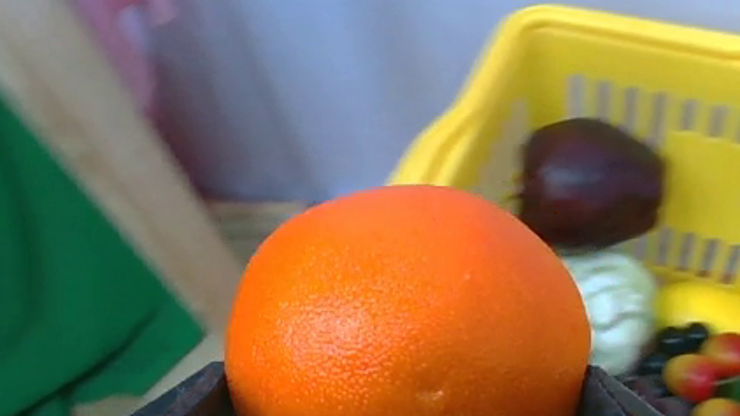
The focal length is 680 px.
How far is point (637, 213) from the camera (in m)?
0.364
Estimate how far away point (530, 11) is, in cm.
36.0
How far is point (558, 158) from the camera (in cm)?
36.3
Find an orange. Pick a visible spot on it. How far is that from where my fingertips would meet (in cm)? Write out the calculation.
Where the fingertips would meet: at (407, 383), depth ≈ 14.9 cm
Orange: at (409, 341), depth ≈ 11.6 cm
Ahead = object depth − fingertip depth = 11.6 − 14.9 = -3.3 cm
Right of the fingertips ≈ 0.2 cm
Down from the fingertips ≈ -1.2 cm
Distance = √(ahead² + right² + down²) = √((-3.3)² + 0.2² + (-1.2)²) = 3.5 cm
